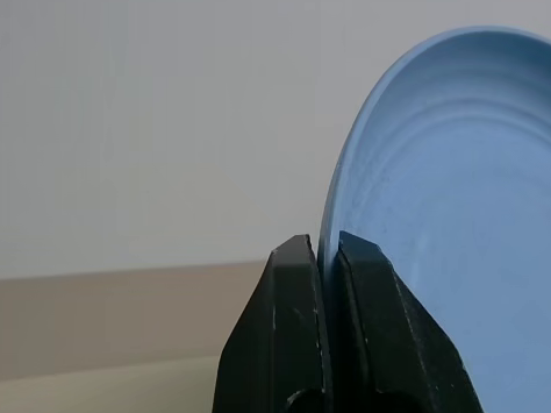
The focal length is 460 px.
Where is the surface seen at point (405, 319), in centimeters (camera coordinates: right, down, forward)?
(1.9, 1.7, 6.9)

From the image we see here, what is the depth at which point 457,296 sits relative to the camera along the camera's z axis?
130mm

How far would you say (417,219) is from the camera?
132 mm

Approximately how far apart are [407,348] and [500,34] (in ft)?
0.446

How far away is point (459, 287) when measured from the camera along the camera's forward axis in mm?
131

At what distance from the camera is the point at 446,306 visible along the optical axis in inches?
5.00

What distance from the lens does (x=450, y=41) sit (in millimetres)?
146

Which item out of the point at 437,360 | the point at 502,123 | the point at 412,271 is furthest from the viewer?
the point at 502,123

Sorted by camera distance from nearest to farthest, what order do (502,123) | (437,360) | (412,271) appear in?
1. (437,360)
2. (412,271)
3. (502,123)

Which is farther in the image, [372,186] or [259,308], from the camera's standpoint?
[372,186]

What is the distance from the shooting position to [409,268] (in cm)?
12.5

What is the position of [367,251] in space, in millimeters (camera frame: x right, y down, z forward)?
(16, 8, 82)

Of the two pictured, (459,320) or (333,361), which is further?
(459,320)

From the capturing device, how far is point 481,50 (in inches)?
6.17

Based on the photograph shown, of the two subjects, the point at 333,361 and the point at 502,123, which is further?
the point at 502,123

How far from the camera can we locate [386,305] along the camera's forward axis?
71mm

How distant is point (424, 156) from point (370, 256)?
2.79 inches

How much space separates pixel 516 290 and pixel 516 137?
57 mm

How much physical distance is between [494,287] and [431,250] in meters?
0.025

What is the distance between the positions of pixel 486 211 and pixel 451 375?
0.316 ft

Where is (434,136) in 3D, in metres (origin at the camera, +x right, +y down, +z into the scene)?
(0.050, -0.022, 0.145)

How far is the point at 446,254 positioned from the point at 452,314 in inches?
0.68

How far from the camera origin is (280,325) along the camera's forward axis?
0.066 m
